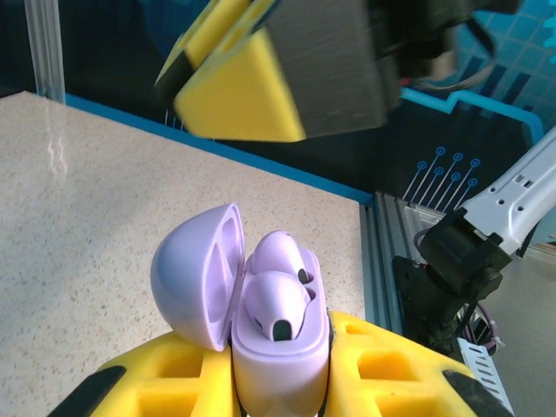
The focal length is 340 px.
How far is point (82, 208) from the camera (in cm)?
45.2
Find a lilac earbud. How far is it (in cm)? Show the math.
Pixel: (276, 300)
Opposite edges: (265, 335), (284, 273)
Size in the image = sqrt((284 - 265)^2 + (335 - 273)^2) = 65 px
Physical size ≈ 1.3 cm
Depth = focal length * physical size / size in the image = 340 * 1.3 / 65 = 6.8 cm
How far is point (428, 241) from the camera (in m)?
0.40
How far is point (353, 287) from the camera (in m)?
0.47
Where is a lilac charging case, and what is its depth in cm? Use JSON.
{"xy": [203, 281], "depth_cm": 6.1}
